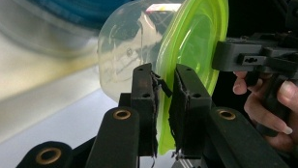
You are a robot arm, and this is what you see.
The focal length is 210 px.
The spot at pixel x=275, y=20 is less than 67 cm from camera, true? nope
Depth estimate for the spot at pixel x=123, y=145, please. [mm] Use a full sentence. In this image, the depth of the spot at pixel x=123, y=145 is roughly 58 mm.
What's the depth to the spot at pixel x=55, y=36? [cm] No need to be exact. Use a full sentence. The camera is separated from the spot at pixel x=55, y=36 by 43 cm.
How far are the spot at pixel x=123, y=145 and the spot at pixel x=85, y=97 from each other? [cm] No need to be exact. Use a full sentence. The distance from the spot at pixel x=123, y=145 to the spot at pixel x=85, y=97 is 40 cm.
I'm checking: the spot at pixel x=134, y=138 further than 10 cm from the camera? nope
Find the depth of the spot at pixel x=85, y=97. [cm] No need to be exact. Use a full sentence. From the viewpoint of this photo, the spot at pixel x=85, y=97 is 43 cm away.
